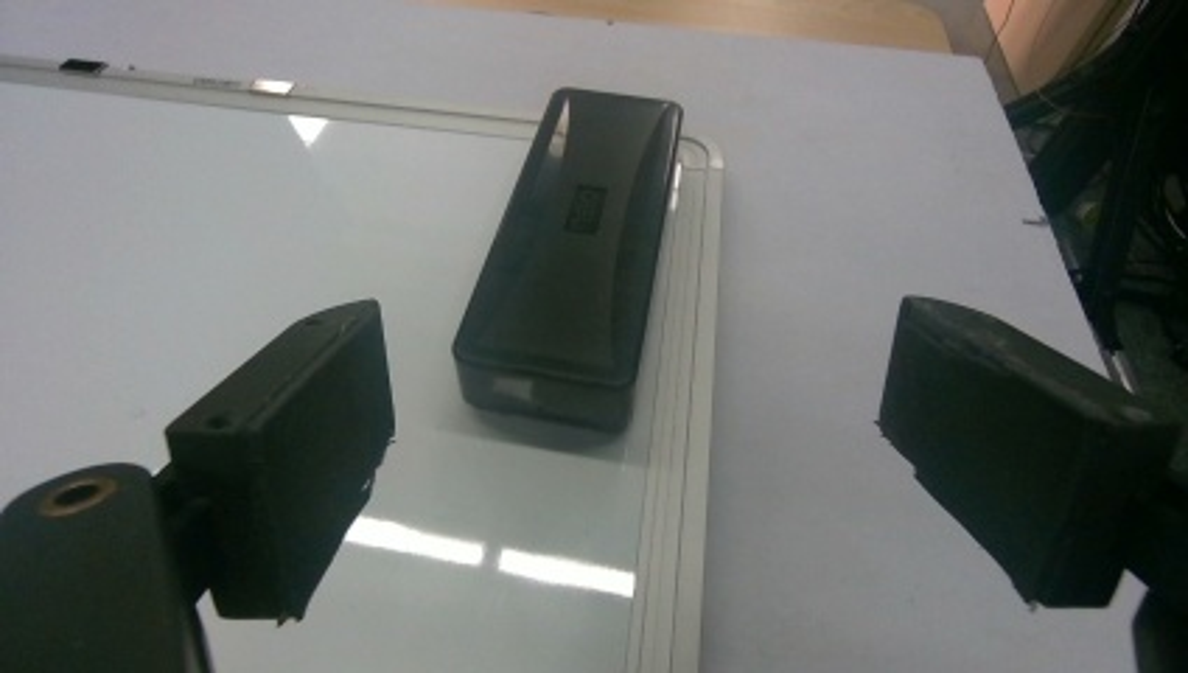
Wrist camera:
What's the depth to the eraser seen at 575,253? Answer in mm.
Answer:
The eraser seen at 575,253 is at a depth of 181 mm.
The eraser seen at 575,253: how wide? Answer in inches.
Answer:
Edge to edge, the eraser seen at 575,253 spans 1.9 in.
